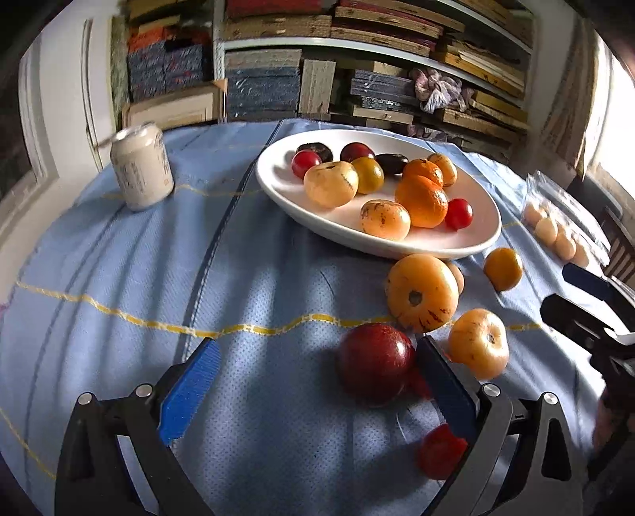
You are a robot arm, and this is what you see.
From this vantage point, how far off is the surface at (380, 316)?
0.148m
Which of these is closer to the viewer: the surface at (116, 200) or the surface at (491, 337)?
The surface at (491, 337)
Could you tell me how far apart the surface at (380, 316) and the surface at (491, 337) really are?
0.072m
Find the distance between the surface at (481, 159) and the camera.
0.454m
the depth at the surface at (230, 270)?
0.165m
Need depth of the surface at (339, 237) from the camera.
0.156m
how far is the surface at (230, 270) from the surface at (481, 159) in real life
0.606m
